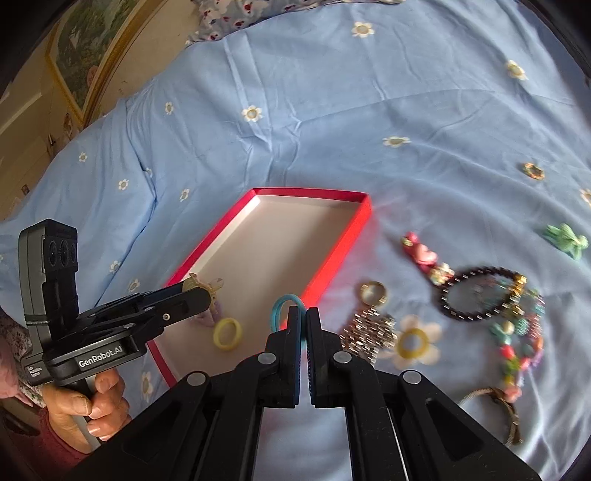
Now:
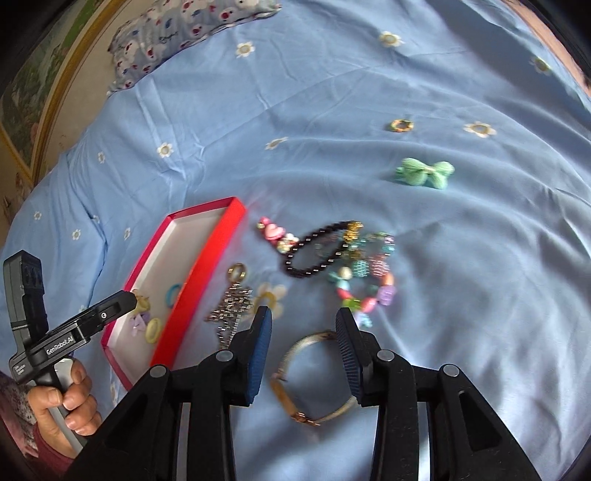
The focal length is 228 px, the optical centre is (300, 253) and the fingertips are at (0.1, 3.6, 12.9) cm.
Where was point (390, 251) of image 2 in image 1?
[541, 313]
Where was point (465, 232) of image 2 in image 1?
[586, 308]
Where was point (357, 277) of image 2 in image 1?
[516, 334]
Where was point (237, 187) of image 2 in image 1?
[358, 181]
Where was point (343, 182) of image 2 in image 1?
[503, 223]
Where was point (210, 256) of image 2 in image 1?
[335, 261]
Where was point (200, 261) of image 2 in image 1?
[325, 266]
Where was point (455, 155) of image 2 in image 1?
[584, 227]
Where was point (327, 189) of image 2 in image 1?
[485, 224]
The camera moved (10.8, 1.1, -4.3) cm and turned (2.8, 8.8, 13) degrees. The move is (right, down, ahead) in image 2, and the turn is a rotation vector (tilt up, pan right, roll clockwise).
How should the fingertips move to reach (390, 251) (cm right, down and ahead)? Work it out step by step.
Same point in image 1: (541, 313)
Lens distortion: too large to triangulate
Estimated depth ≈ 16.3 cm
Right of the camera ≈ 6.9 cm
Down from the camera ≈ -0.2 cm
From the fingertips = (right, down, depth) - fingertips = (6.9, -0.2, 16.3) - (0.1, 3.6, 12.9) = (6.8, -3.8, 3.4) cm
If I closed now, would that point be between the fingertips? no
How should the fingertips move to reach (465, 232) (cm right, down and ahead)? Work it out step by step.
Same point in image 1: (586, 308)
Lens distortion: too large to triangulate
Estimated depth ≈ 13.6 cm
Right of the camera ≈ 12.3 cm
Down from the camera ≈ -1.5 cm
From the fingertips = (right, down, depth) - fingertips = (12.3, -1.5, 13.6) - (0.1, 3.6, 12.9) = (12.2, -5.1, 0.7) cm
If I closed now, would that point be between the fingertips? no
